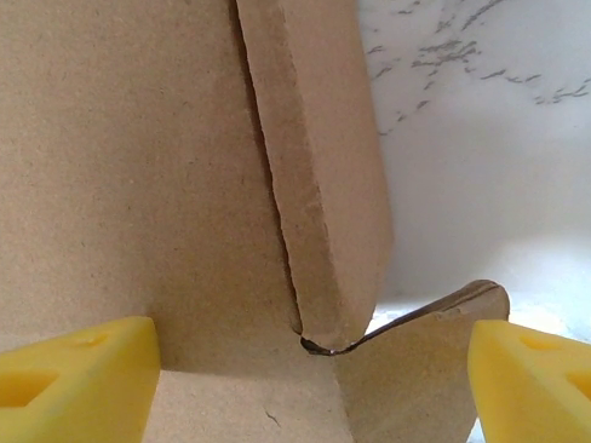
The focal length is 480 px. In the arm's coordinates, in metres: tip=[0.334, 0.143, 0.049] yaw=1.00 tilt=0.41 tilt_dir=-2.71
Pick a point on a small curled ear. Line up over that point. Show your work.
Small curled ear: pixel (437, 343)
Going straight down, the gripper lands at: (314, 342)
Error right in the image ≈ 0.022 m
Error up in the image ≈ -0.004 m
Image right, in the arm's axes = (cos(yaw), sin(yaw)) = (cos(1.00), sin(1.00)) = (0.540, 0.841)
Image up, in the arm's axes = (-sin(yaw), cos(yaw)) = (-0.841, 0.540)
Move = error right × image right + error up × image up = 0.022 × (0.540, 0.841) + (-0.004) × (-0.841, 0.540) = (0.015, 0.016) m
New position = tip + move = (0.334, 0.143) + (0.015, 0.016) = (0.349, 0.159) m
Distance to move = √(0.015² + 0.016²) = 0.022 m
Lined up before the move (within 0.02 m)? 0.022 ≥ 0.02, so no
